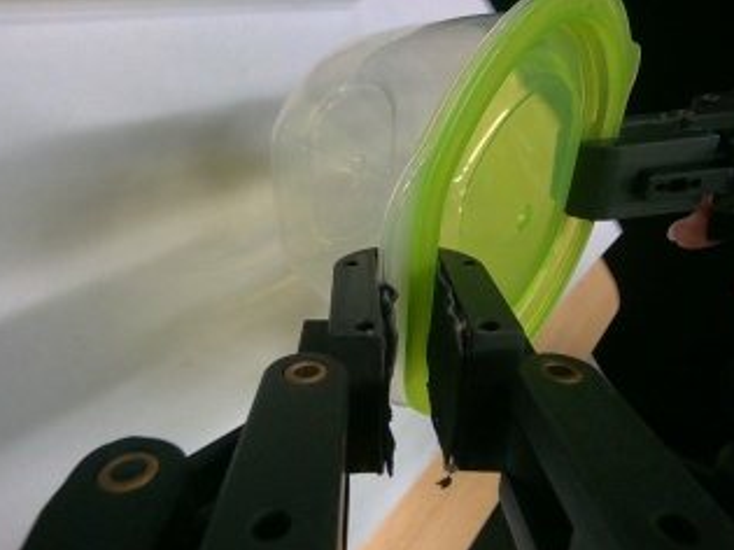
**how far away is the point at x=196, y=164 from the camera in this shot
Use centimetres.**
19.9 centimetres.

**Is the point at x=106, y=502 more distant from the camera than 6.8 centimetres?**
No.

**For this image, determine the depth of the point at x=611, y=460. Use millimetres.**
54 millimetres.

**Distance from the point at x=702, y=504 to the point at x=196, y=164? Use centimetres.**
19.2 centimetres.

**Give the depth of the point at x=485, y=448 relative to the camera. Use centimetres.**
7.9 centimetres.

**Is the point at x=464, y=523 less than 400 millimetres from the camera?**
Yes.

